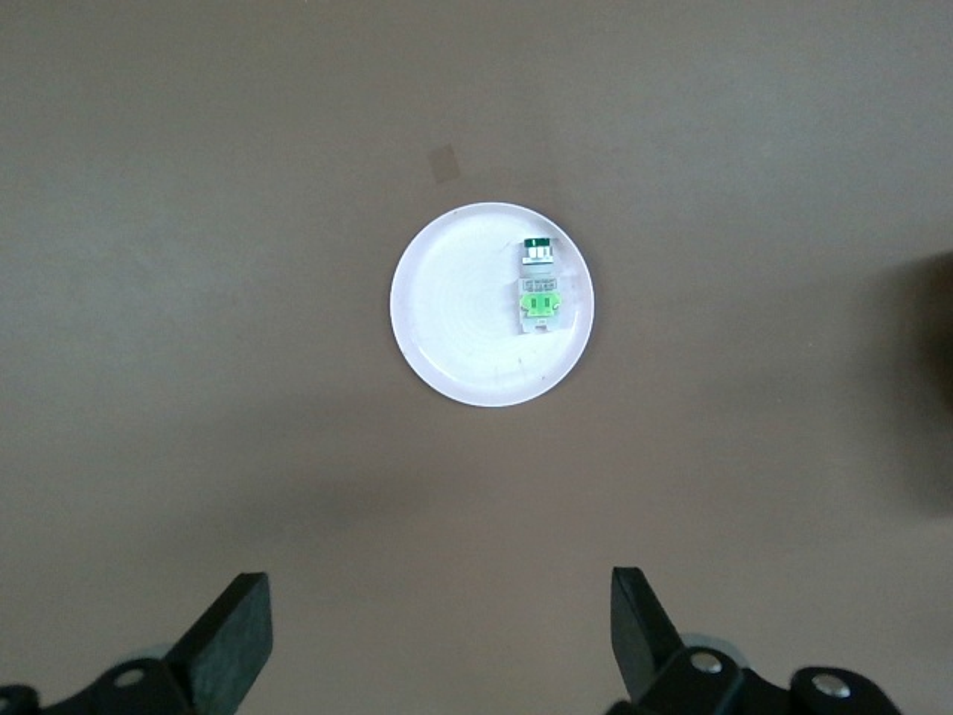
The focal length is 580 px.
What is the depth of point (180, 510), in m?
0.58
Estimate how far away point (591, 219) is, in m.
0.53
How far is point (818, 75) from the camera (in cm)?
50.5
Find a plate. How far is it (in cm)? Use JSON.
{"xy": [454, 289], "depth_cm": 53.8}
